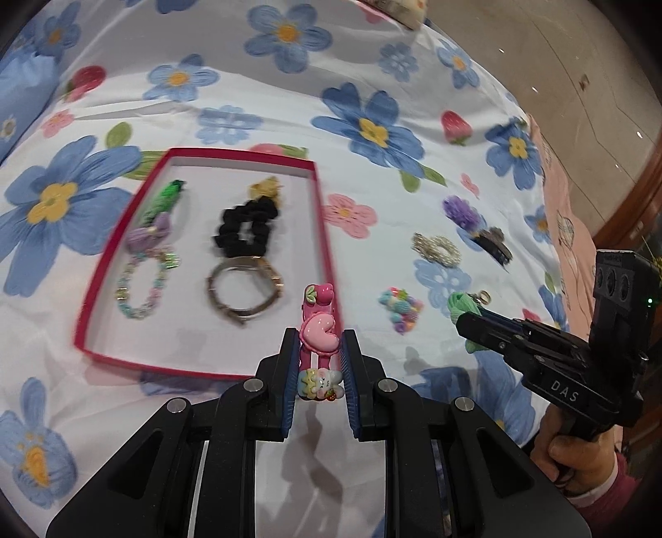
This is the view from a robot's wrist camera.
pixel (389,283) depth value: 11in
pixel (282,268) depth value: 10in
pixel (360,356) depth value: 4in
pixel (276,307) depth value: 9in
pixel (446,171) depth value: 22in
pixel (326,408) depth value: 6in
